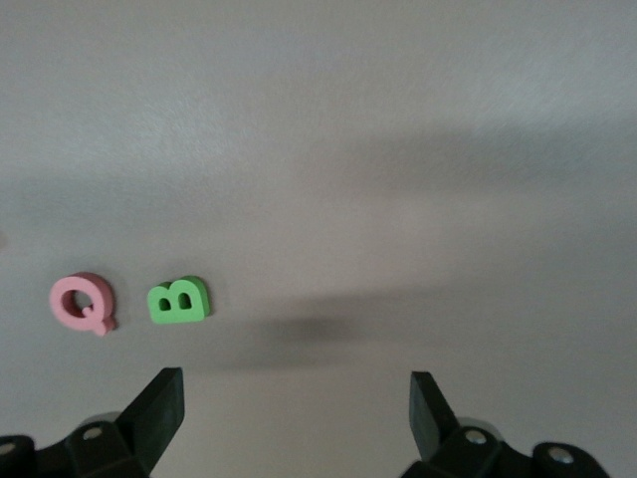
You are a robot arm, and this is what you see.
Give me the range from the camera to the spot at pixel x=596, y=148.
19.3 centimeters
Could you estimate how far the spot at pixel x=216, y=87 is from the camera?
19.6 centimeters
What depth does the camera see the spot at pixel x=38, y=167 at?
21.2 centimeters
